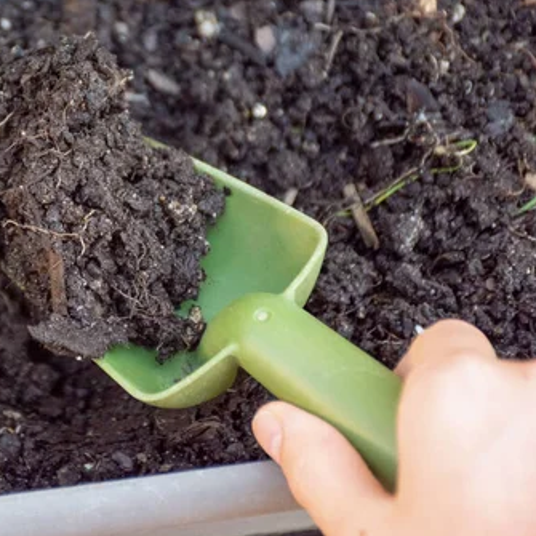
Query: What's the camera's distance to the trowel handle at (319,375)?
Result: Looks like 39.8 centimeters.
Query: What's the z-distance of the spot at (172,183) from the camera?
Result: Around 45.2 centimeters.
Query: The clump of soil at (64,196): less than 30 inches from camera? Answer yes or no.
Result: yes
